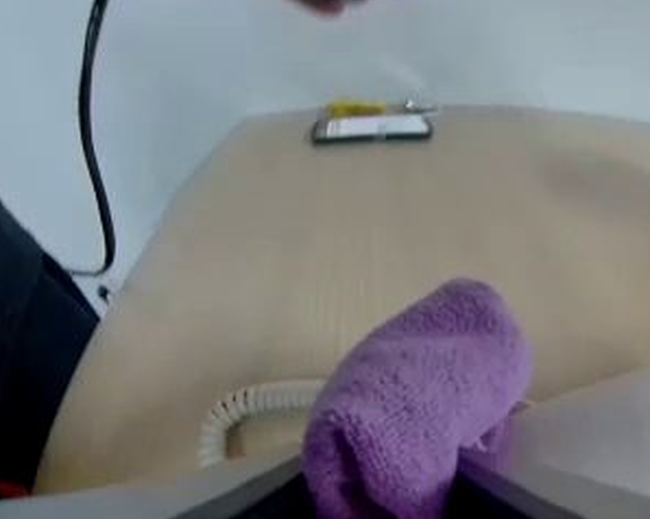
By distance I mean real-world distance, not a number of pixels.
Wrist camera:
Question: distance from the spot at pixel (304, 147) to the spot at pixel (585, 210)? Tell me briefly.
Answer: ~0.370 metres

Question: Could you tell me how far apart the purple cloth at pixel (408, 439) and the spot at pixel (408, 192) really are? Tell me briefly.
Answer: The distance is about 0.300 metres.

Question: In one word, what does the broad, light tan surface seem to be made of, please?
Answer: Wood

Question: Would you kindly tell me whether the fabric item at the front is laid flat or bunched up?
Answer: Bunched up

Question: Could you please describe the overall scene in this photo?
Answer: A gripper at the bottom of the view is holding a bunched-up purple cloth over a light tan surface. A small dark-edged item with a white top lies near the far edge, with something yellow just behind it. A pale coiled tube is partly visible near the gripper, and a black cable hangs against the white background on the left.

